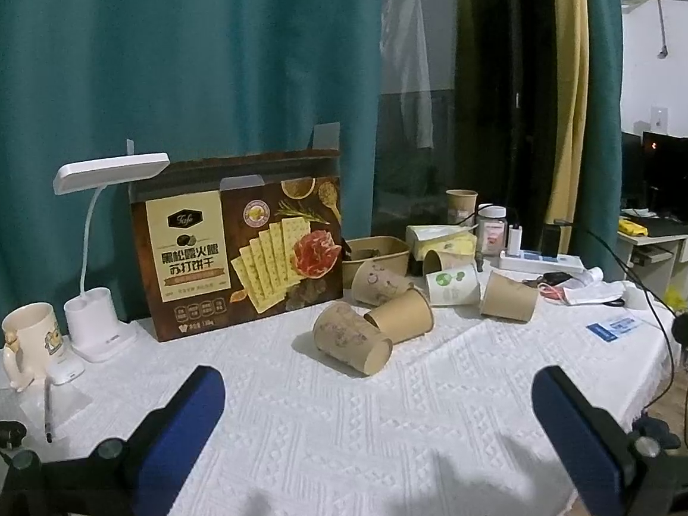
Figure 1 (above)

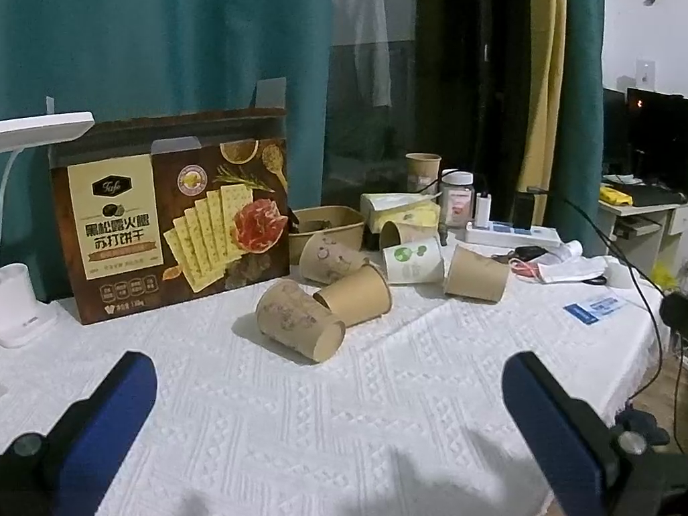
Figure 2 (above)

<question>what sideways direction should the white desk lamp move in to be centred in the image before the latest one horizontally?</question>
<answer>Right</answer>
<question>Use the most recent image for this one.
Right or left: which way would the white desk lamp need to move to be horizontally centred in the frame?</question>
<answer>Right</answer>
